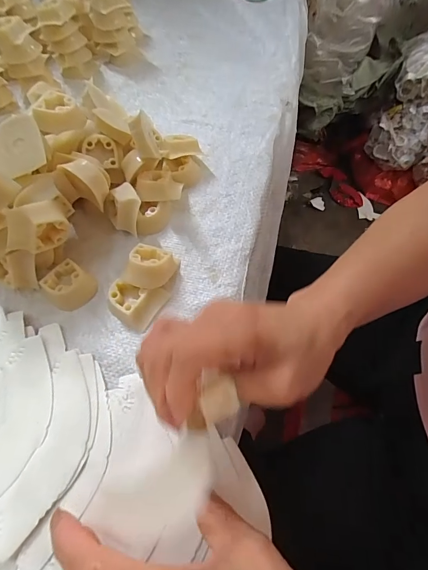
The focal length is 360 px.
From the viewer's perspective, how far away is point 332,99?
3.475 ft

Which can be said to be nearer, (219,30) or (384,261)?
(384,261)

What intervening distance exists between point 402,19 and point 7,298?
58.09 inches

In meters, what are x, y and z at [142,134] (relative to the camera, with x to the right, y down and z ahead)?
(-0.058, -0.123, 0.287)

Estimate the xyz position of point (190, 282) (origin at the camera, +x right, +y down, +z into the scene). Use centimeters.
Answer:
(-1.9, -0.3, 30.5)

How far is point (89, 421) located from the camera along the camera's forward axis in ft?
0.829

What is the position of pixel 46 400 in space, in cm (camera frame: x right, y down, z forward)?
(-11.5, 7.8, 26.0)

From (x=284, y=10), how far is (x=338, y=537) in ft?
2.135

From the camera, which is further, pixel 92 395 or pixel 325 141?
pixel 325 141

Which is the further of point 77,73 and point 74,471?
point 77,73

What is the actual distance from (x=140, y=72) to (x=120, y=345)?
0.369 metres

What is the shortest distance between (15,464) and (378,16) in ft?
4.377

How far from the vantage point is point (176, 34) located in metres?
0.494

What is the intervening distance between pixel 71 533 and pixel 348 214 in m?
1.203

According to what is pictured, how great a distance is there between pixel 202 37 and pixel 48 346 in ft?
1.511

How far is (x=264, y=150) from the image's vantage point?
373 millimetres

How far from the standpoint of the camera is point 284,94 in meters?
0.421

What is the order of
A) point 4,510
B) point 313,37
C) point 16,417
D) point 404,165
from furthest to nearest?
point 404,165
point 313,37
point 16,417
point 4,510

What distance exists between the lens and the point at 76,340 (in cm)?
28.8

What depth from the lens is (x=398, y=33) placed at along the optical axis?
116.6cm

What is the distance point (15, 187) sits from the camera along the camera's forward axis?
0.255 metres

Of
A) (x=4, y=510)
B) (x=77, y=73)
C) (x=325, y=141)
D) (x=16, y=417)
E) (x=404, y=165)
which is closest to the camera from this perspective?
(x=4, y=510)

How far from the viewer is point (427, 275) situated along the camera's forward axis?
262mm
